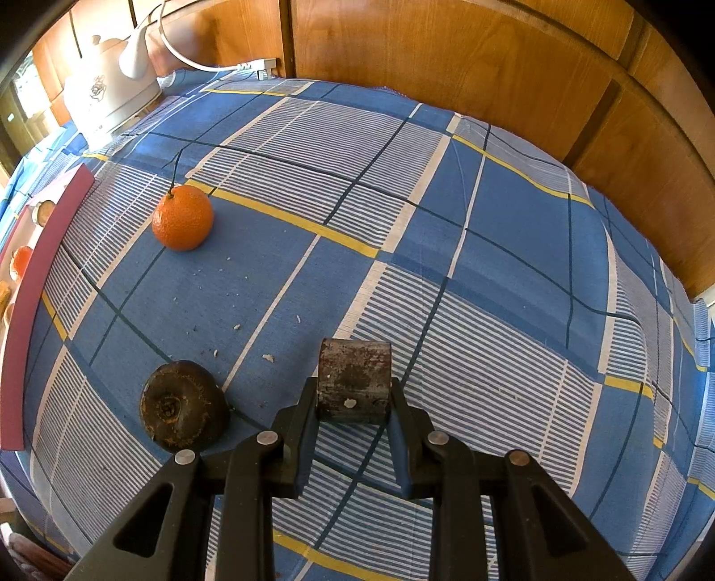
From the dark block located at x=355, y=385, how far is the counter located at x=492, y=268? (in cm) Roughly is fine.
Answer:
11 centimeters
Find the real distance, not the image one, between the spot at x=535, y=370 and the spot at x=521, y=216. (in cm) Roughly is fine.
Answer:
12 centimeters
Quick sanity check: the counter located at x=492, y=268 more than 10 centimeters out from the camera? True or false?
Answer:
true
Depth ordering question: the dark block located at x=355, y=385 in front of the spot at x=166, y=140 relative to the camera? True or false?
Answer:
true
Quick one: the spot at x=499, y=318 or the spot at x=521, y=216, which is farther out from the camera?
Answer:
the spot at x=521, y=216
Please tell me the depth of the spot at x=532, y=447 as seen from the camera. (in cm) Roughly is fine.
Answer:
12 centimeters
